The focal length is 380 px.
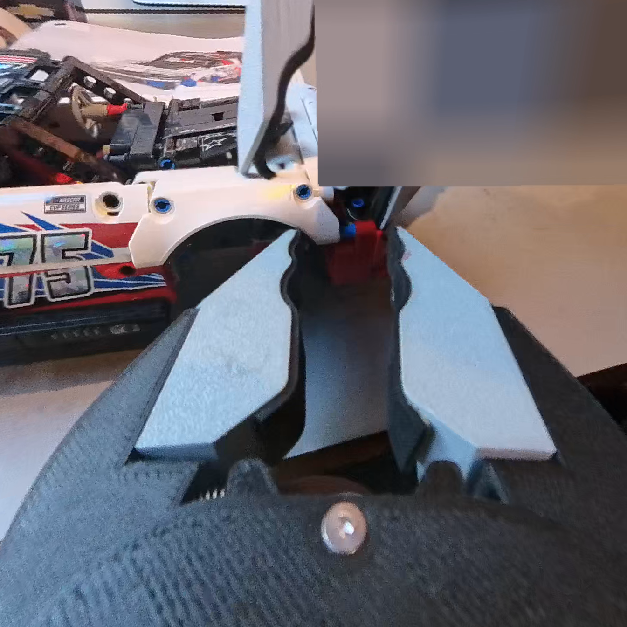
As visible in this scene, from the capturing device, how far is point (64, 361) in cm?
17.5

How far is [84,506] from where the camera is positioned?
63 millimetres

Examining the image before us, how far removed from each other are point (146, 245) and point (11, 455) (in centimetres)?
9.1

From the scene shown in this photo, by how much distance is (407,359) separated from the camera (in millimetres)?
80

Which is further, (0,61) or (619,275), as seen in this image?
(619,275)

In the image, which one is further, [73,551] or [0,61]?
[0,61]

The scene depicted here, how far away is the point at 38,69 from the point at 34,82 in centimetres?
1.4

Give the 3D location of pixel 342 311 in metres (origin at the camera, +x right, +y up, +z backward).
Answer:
(0.016, 0.002, -0.188)

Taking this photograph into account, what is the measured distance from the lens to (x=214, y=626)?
0.158ft

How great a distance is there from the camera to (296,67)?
0.118 m

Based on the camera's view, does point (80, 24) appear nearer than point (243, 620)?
No

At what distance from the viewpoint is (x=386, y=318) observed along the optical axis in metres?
0.185

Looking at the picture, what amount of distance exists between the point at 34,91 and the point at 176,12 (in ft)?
1.539

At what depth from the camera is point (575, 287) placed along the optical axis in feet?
0.637

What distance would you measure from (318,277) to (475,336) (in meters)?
0.123

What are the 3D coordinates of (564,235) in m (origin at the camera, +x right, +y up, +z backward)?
(0.161, 0.050, -0.219)

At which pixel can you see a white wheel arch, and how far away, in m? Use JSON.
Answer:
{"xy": [230, 206], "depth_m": 0.129}

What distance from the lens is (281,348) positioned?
8.5 cm

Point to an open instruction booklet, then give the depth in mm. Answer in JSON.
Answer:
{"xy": [134, 46], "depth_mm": 371}

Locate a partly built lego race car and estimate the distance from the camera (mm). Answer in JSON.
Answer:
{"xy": [46, 244], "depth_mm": 132}

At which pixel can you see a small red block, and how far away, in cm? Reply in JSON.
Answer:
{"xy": [356, 250], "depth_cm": 14.8}
